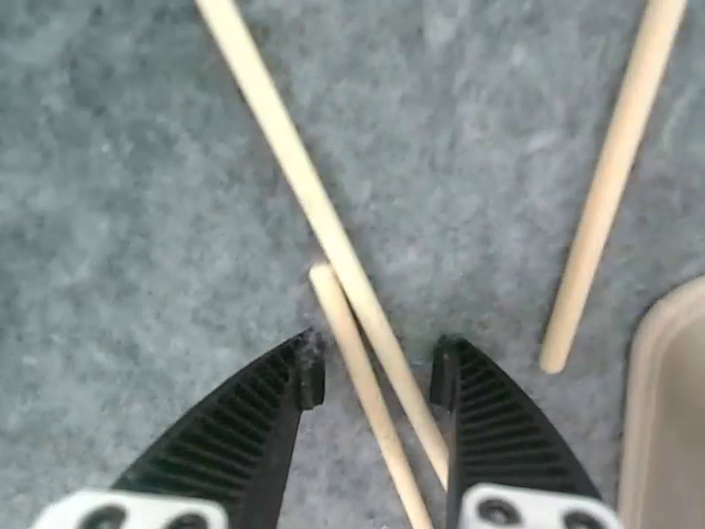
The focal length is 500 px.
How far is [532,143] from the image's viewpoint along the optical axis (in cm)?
10.0

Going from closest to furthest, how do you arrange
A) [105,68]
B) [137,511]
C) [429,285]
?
[137,511]
[105,68]
[429,285]

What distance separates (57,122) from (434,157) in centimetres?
7.6

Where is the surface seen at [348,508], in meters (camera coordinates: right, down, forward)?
(-0.004, 0.072, 0.148)

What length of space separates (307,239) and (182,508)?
0.189 feet

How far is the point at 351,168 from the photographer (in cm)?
10.3

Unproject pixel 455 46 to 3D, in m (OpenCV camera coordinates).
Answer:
(0.017, -0.041, 0.093)

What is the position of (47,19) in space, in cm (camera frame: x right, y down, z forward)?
(-5.8, -4.5, 9.1)

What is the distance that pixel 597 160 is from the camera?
10.2cm

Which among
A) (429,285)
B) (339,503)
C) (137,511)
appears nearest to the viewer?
(137,511)

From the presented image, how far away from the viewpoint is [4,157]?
102 millimetres

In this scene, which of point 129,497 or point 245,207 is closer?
point 129,497

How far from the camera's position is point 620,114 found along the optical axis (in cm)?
9.7

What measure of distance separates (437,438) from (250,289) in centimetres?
6.2

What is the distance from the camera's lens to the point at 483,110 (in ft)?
0.320

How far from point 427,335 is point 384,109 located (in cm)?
5.4

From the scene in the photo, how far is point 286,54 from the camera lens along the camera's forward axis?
0.306 ft

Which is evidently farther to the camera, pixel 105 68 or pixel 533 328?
pixel 533 328

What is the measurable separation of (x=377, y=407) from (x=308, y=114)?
73 mm

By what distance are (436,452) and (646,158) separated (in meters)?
0.086

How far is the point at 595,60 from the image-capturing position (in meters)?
0.094

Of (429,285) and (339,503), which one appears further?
(339,503)

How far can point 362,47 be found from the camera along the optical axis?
9.3 cm
